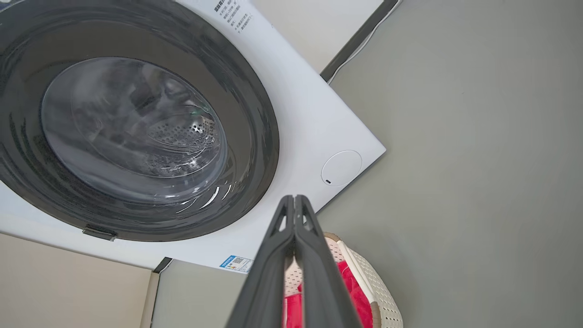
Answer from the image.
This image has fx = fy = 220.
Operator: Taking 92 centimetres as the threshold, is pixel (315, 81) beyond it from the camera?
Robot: nope
